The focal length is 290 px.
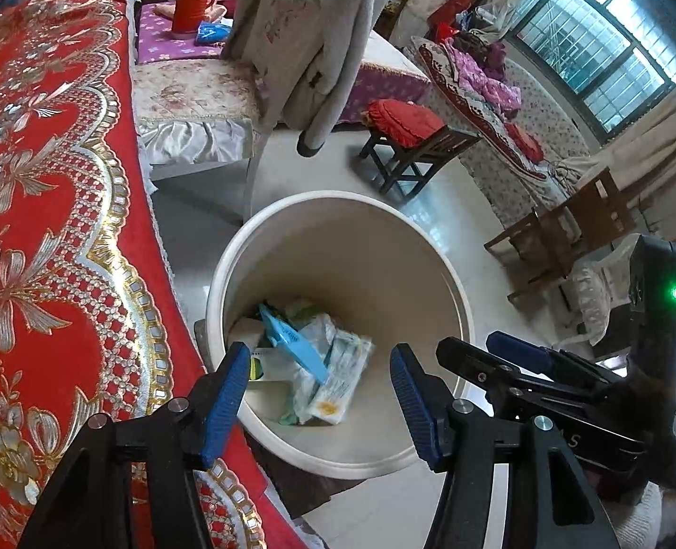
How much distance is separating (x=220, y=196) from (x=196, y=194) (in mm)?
94

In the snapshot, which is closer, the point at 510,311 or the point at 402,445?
the point at 402,445

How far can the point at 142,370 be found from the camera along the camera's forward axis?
4.65 inches

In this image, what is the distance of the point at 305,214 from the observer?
0.282m

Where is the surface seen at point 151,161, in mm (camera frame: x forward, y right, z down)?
(497, -396, -248)

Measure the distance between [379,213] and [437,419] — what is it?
0.255 metres

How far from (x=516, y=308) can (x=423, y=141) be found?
1144mm

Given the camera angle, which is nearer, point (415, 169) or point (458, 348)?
point (458, 348)

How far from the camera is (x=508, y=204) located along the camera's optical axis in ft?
5.725

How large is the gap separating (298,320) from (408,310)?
0.572 feet

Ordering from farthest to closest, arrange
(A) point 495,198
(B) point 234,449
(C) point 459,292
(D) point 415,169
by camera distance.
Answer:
1. (A) point 495,198
2. (D) point 415,169
3. (C) point 459,292
4. (B) point 234,449

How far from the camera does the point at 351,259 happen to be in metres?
0.364

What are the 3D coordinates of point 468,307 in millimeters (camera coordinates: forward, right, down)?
(302, 146, 36)

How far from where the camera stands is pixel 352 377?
38.7 centimetres

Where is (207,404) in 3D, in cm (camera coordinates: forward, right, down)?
(7.4, -3.8, 3.9)

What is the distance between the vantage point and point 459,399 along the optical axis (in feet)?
0.259

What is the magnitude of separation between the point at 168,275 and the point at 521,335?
1813mm

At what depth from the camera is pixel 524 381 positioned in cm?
10.6

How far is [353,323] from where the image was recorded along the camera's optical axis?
0.450 meters

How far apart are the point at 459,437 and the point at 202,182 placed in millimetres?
1157

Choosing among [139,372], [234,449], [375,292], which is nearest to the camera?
[139,372]

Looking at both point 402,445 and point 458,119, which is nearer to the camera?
point 402,445

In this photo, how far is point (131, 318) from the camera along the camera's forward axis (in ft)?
0.414
